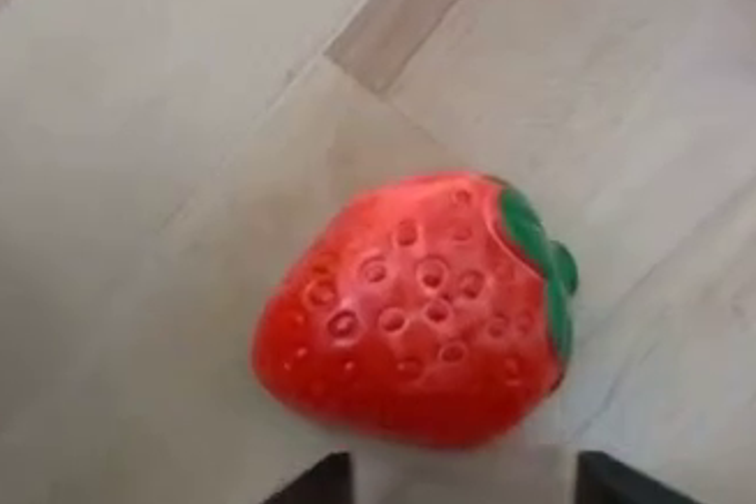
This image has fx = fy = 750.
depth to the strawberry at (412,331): 9.8 cm.
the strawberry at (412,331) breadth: 3.9 cm.
